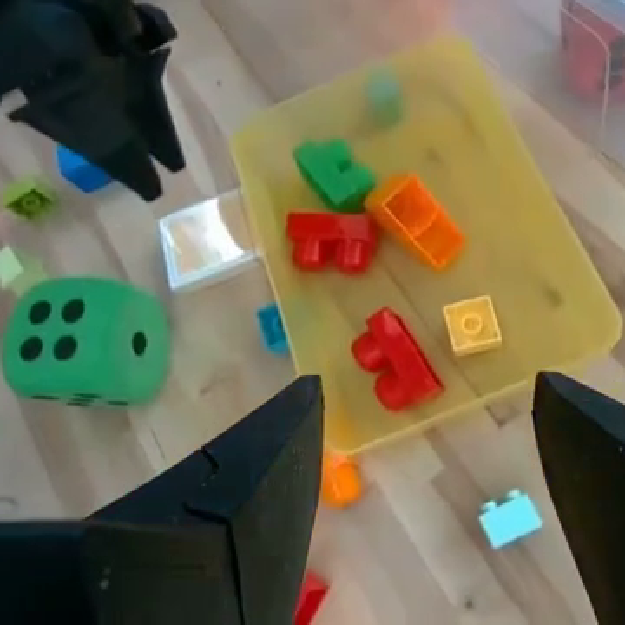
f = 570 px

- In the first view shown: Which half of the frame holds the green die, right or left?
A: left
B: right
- A
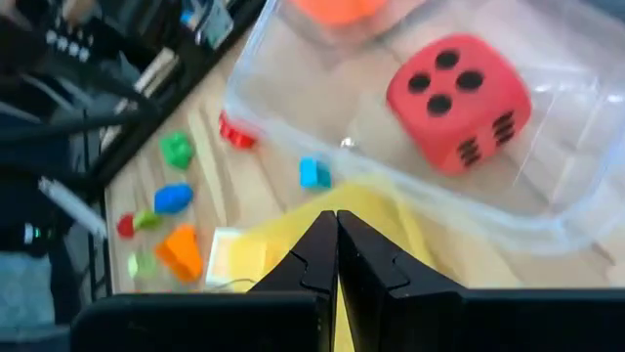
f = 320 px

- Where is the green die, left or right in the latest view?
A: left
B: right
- A
